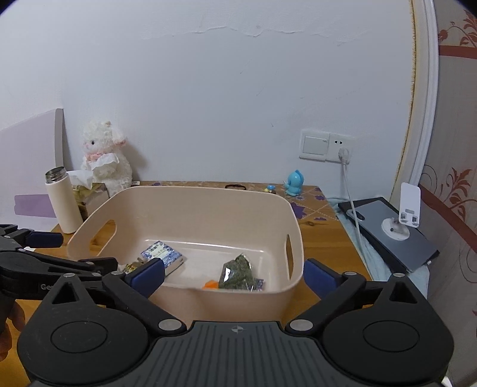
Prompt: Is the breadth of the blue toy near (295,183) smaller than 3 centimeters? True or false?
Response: false

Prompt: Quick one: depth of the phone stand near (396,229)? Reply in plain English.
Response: Looks like 52.4 centimeters.

